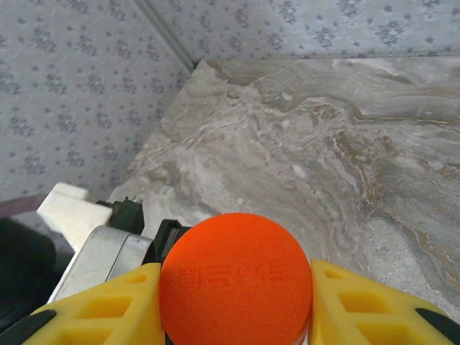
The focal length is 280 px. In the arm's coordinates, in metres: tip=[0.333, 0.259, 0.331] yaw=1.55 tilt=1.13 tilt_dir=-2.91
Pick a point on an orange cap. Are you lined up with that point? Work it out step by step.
Orange cap: pixel (235, 277)
Spot straight below the gripper: (234, 279)
Error right in the image ≈ 0.007 m
Error up in the image ≈ -0.003 m
Image right, in the arm's axes = (cos(yaw), sin(yaw)) = (cos(1.55), sin(1.55)) = (0.021, 1.000)
Image up, in the arm's axes = (-sin(yaw), cos(yaw)) = (-1.000, 0.021)
Move = error right × image right + error up × image up = 0.007 × (0.021, 1.000) + (-0.003) × (-1.000, 0.021) = (0.003, 0.007) m
Target = tip + move = (0.333, 0.259) + (0.003, 0.007) = (0.336, 0.266) m
Distance to move = √(0.003² + 0.007²) = 0.008 m
Lined up (within 0.02 m)? 0.008 < 0.02, so yes
